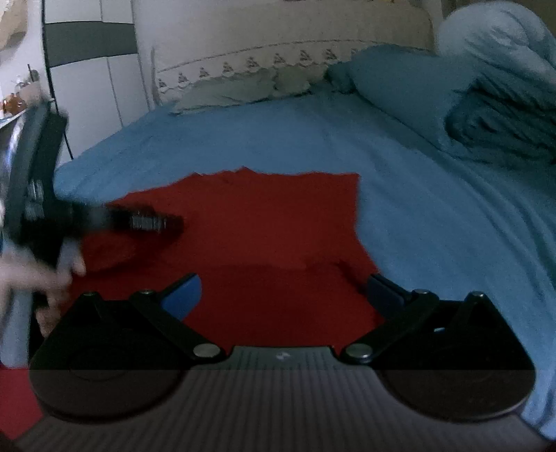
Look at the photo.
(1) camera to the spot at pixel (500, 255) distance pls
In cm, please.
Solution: 21.1 cm
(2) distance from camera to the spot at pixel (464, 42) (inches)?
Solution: 14.9 in
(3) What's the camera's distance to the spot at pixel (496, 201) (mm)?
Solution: 289 mm
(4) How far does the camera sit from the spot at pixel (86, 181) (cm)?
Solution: 57.2 cm
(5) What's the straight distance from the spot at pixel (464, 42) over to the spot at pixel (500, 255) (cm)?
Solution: 52.0 cm
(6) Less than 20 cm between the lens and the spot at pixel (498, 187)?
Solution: no
